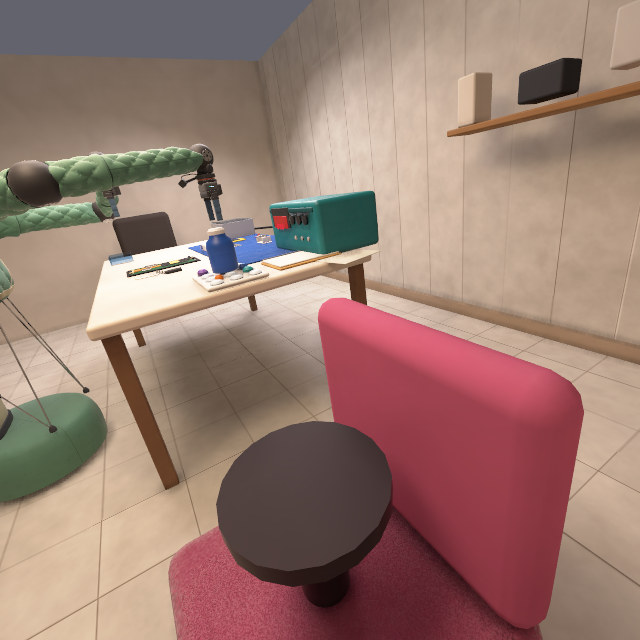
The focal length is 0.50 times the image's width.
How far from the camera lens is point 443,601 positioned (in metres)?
0.740

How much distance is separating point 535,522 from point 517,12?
220.8 cm

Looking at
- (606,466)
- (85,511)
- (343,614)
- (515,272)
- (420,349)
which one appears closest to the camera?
(420,349)

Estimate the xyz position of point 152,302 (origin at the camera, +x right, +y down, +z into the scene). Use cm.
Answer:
(-59.0, -6.2, 118.0)

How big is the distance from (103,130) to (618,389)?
4533mm

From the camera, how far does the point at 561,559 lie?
89.8 cm

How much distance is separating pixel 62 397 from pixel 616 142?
9.374 ft

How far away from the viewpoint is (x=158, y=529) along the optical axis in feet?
3.809

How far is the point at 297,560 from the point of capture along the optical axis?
0.544 metres

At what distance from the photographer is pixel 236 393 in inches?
74.72

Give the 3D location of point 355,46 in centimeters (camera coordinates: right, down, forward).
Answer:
(27.2, -209.7, 257.0)

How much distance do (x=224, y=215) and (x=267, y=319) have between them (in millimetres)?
1908

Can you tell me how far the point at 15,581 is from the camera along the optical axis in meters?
1.063

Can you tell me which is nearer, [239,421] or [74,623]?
[74,623]

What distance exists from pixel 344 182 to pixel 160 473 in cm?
283.3

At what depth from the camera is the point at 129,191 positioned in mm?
3597

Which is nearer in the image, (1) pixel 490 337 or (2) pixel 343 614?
(2) pixel 343 614

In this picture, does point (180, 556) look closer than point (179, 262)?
Yes

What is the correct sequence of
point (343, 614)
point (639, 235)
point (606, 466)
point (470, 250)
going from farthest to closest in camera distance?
point (470, 250) → point (639, 235) → point (606, 466) → point (343, 614)

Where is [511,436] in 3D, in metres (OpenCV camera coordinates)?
(0.289, 0.176, 0.506)

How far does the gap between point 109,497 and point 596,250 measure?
2.452 meters

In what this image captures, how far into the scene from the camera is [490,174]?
6.508 ft

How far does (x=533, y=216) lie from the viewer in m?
1.851
